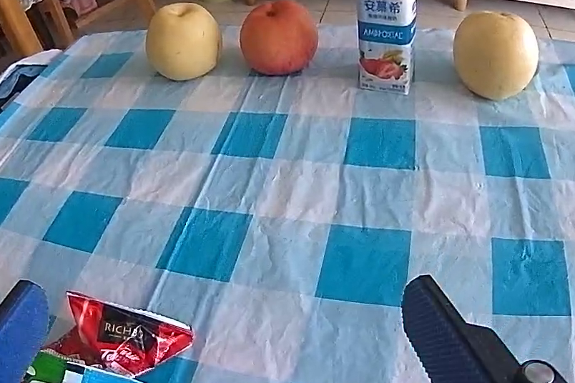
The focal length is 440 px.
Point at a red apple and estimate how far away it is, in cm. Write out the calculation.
Position in the image: (279, 31)
Opposite edges: (240, 47), (316, 29)
Size in pixels = √((316 - 240)² + (47 - 29)²) = 78 px
Real size ≈ 7.5 cm
Depth = focal length × real size / size in pixels = 440 × 7.5 / 78 = 42.3 cm
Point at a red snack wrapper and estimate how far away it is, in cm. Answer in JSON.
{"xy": [116, 337], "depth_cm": 22.8}
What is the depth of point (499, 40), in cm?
30.0
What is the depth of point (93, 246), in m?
0.323
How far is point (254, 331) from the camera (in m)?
0.248
